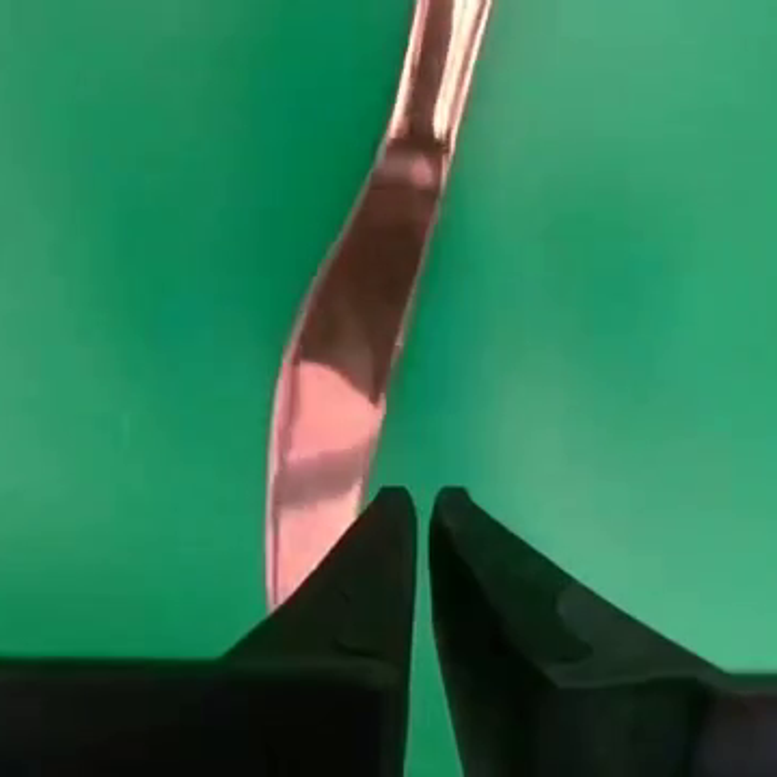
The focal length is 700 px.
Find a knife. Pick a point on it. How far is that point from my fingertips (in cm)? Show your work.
Where the fingertips would meet: pixel (422, 511), depth ≈ 10.9 cm
Knife: pixel (348, 367), depth ≈ 12.7 cm
Forward = object depth - fingertip depth = 12.7 - 10.9 = 1.8 cm
Right of the fingertips ≈ -1.2 cm
Down from the fingertips ≈ -2.3 cm
Distance = √(forward² + right² + down²) = √(1.8² + (-1.2)² + (-2.3)²) = 3.2 cm
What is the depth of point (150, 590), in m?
0.15
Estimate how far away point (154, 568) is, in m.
0.15
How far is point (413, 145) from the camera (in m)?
0.11
